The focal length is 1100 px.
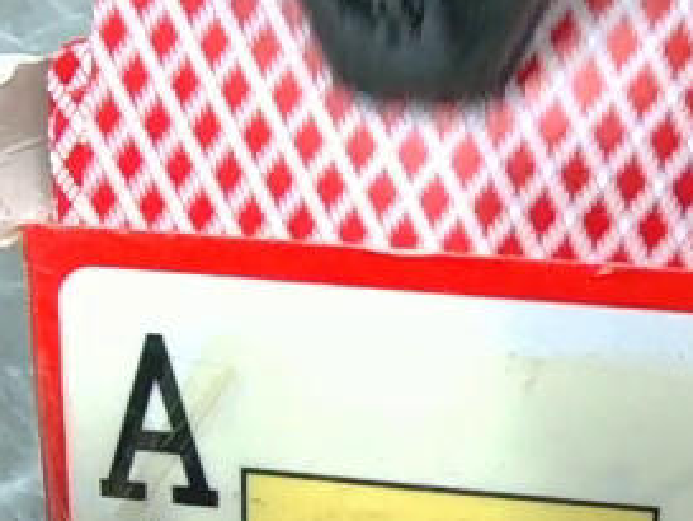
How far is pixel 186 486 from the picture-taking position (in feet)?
0.278

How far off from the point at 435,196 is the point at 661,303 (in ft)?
0.056

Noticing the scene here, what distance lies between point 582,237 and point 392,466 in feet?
0.071

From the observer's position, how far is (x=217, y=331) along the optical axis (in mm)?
82

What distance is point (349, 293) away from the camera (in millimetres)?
79

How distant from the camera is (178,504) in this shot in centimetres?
8.5

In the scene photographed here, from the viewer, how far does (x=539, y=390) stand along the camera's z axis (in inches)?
2.99

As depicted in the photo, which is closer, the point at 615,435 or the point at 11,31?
the point at 615,435

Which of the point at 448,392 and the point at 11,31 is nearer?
the point at 448,392

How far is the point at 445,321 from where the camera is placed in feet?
0.253

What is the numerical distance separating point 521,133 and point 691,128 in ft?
0.038

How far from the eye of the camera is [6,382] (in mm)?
328

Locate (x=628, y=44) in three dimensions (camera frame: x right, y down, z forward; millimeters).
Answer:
(19, -14, 73)

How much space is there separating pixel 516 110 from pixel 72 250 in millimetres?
34

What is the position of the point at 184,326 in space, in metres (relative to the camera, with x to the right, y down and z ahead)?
(-0.011, 0.005, 0.083)

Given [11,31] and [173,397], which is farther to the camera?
[11,31]

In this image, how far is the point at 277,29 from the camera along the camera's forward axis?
0.257 ft

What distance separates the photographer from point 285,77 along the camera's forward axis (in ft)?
0.258

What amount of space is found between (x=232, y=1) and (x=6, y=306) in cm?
26.3

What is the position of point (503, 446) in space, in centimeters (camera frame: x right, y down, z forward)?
(1.1, 1.3, 7.7)
